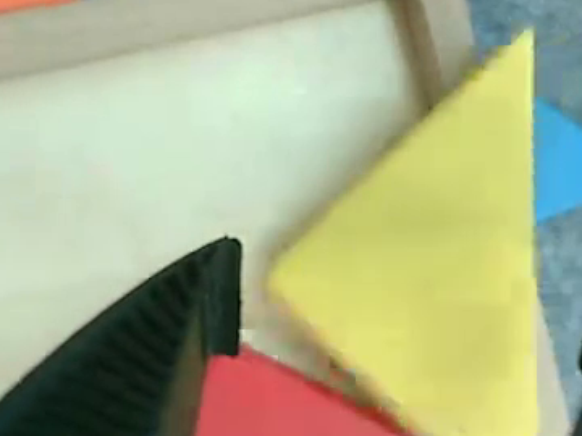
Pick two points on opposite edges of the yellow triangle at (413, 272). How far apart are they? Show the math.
True size ~ 4.9 cm
Edges: (268, 276), (533, 270)
Size in pixels = sqrt((533 - 268)**2 + (276 - 270)**2) = 265 px
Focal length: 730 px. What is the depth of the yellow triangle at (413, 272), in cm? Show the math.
Depth = focal length * true size / size in pixels = 730 * 4.9 / 265 = 13.5 cm
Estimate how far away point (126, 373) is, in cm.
8.9
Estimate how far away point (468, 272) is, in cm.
13.4
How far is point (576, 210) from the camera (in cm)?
15.7
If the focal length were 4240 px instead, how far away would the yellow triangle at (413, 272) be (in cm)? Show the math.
Depth = focal length * true size / size in pixels = 4240 * 4.9 / 265 = 78.4 cm
